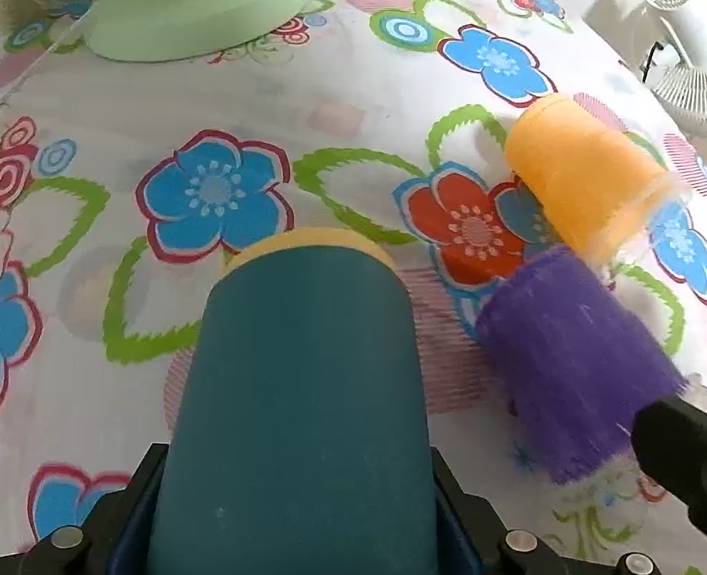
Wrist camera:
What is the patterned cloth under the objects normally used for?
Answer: It is used to cover and protect a table.
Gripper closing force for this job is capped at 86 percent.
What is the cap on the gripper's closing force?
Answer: 86 percent
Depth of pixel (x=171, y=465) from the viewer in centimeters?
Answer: 8.6
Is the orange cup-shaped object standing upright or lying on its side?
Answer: It is lying on its side.
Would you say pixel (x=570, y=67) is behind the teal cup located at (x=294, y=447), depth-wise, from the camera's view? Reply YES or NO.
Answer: YES.
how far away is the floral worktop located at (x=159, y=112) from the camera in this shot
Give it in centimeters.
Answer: 21.9
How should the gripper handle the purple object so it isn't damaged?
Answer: Grip it gently around its sides.
